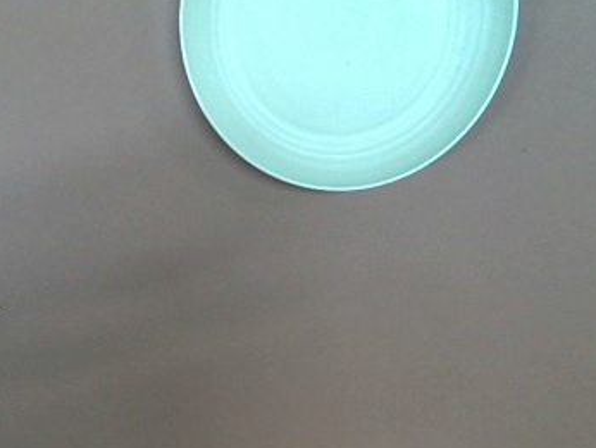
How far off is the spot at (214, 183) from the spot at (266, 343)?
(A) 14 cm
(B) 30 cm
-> (A)
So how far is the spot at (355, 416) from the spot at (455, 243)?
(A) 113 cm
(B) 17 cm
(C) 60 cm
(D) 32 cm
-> (B)
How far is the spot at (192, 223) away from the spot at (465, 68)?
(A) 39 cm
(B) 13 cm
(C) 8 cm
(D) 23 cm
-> (D)
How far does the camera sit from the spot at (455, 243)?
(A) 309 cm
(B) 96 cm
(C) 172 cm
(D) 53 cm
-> (D)
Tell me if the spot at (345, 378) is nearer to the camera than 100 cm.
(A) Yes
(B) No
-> (A)
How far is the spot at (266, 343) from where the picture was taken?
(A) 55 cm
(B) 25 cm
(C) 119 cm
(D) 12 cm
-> (A)
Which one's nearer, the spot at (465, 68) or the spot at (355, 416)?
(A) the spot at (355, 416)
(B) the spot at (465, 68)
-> (B)
